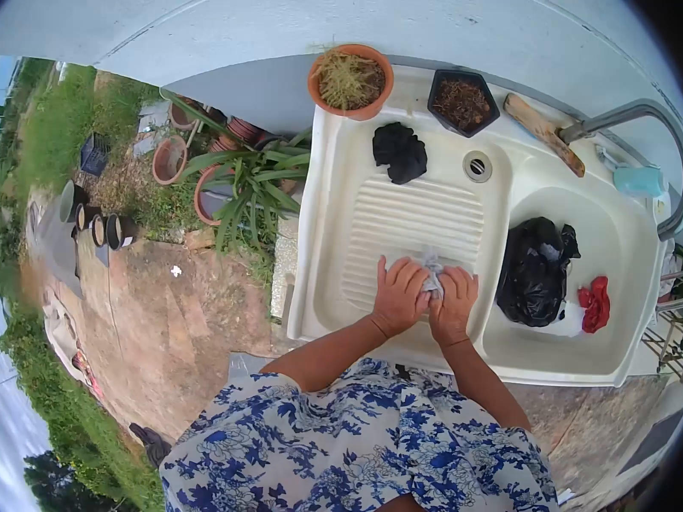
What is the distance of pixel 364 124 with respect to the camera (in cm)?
49.7

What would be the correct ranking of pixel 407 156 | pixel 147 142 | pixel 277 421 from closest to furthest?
pixel 277 421
pixel 407 156
pixel 147 142

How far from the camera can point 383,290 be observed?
47.5 centimetres

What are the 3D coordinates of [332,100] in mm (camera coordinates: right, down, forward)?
(-7, -227, 338)

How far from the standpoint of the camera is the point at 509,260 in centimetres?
52.0

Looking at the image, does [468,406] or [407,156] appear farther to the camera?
[407,156]

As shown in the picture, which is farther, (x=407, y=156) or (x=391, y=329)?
(x=407, y=156)

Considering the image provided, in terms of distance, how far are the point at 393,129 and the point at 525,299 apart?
48.8 centimetres

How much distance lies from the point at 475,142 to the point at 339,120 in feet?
0.942

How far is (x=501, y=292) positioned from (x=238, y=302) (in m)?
1.498

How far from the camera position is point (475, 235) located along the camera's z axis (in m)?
0.500

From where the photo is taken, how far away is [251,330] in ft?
5.288

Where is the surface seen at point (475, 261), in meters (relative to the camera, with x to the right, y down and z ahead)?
(0.281, 0.010, 0.500)

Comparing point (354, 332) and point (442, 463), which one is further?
point (354, 332)

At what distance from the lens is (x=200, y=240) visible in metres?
1.546

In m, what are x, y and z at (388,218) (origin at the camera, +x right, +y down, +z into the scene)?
(0.096, -0.076, 0.525)

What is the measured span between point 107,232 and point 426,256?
7.761ft

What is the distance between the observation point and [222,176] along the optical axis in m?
1.037

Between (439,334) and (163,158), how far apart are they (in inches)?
80.39

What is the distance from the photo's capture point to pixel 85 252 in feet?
7.031

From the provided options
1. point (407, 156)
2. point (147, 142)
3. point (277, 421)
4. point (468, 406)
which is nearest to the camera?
point (277, 421)

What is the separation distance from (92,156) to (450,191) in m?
3.428

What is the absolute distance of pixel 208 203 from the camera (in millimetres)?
1336
